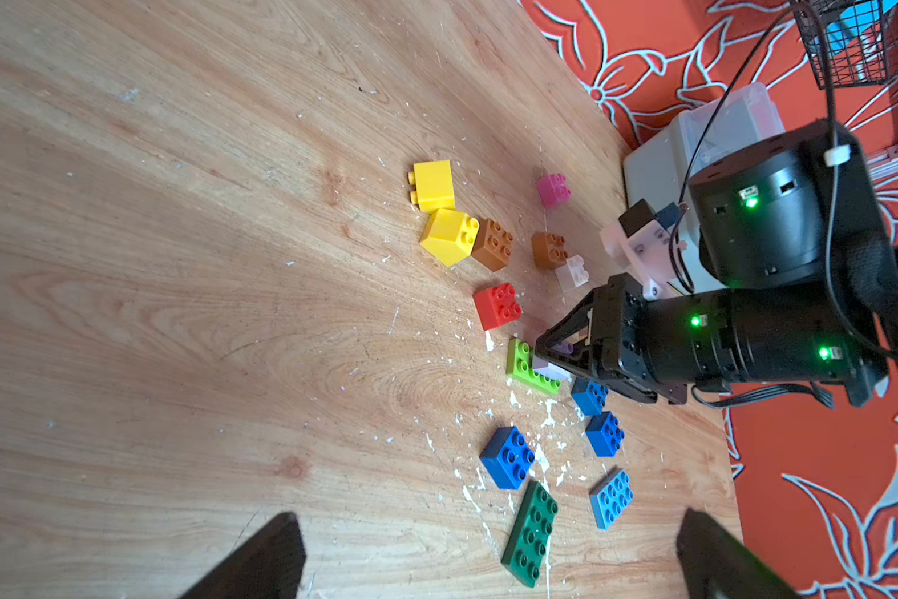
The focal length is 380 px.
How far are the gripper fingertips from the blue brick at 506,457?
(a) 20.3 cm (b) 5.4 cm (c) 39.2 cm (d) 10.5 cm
a
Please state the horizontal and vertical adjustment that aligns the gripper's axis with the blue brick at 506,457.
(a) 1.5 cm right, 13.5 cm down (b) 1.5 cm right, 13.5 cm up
a
